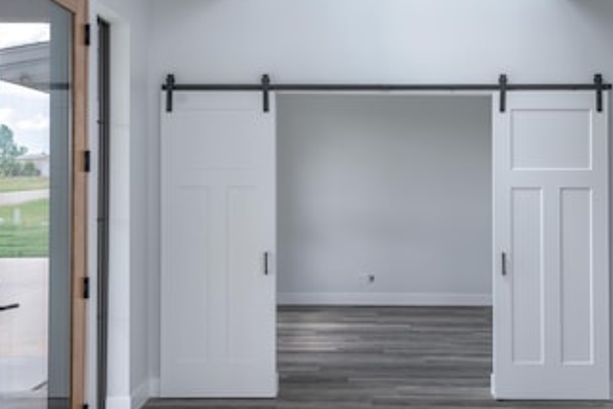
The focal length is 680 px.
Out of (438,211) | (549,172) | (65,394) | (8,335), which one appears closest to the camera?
(8,335)

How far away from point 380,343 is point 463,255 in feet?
7.05

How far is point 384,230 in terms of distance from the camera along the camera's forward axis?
7.88 meters

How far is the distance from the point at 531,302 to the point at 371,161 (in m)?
3.73

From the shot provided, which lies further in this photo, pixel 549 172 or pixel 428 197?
pixel 428 197

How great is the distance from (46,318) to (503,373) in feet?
9.24

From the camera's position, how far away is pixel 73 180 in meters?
3.39

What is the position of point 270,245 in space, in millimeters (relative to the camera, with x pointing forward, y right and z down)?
(4521, -230, 266)

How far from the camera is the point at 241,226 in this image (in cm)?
453

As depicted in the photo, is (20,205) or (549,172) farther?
(549,172)

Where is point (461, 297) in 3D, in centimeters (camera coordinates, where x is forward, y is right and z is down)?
(777, 180, 107)

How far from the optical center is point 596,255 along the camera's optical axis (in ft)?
14.2

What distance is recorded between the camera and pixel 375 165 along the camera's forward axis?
7.87 metres

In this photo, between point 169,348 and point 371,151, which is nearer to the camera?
point 169,348

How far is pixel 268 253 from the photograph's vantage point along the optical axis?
178 inches

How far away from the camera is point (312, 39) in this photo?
14.7 ft

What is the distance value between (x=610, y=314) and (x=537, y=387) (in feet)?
2.21

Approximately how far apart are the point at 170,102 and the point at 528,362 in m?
2.91

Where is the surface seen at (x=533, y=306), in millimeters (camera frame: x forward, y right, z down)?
(4395, 1504, 671)

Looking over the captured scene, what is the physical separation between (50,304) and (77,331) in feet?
0.91

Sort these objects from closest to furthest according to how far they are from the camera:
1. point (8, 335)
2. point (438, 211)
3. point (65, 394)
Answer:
point (8, 335)
point (65, 394)
point (438, 211)

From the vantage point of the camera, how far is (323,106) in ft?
25.6

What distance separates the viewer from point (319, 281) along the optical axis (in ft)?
26.2
